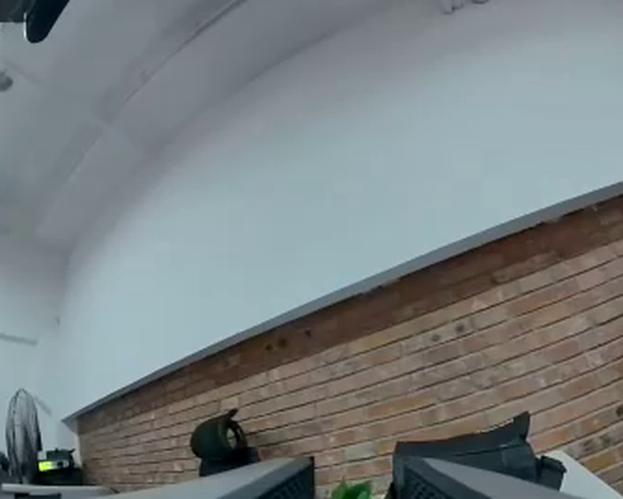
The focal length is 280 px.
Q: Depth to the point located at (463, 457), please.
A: About 0.369 m.
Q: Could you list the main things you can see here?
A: Brick and white wall, fan, dark objects, grey panels, green leaves
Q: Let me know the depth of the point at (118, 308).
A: About 1.675 m.
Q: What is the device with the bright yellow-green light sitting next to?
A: A fan
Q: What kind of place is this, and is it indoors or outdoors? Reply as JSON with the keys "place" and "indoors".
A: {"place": "room", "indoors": true}
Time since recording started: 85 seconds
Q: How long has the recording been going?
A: 85 seconds
